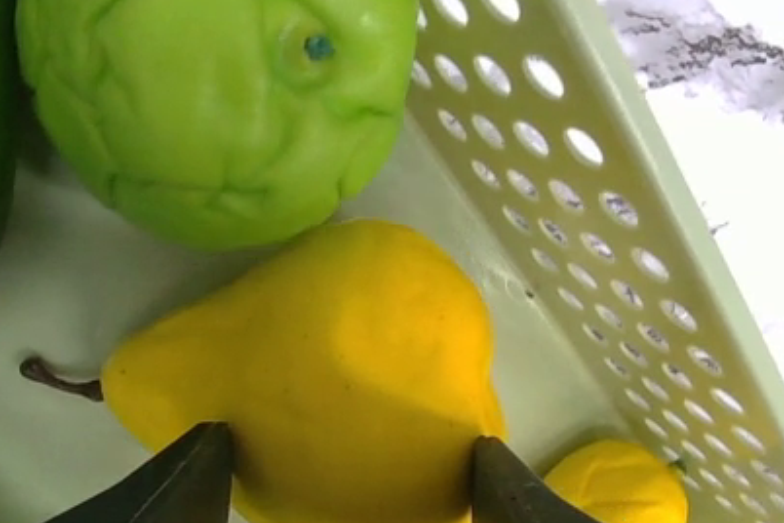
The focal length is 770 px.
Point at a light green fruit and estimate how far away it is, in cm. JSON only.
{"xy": [219, 28], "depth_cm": 10.6}
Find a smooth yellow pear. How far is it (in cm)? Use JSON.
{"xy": [344, 358], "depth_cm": 13.8}
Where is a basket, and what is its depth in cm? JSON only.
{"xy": [535, 168], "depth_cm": 15.4}
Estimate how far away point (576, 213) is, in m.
0.16
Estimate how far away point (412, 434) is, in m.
0.14
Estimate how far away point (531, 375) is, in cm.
23.3
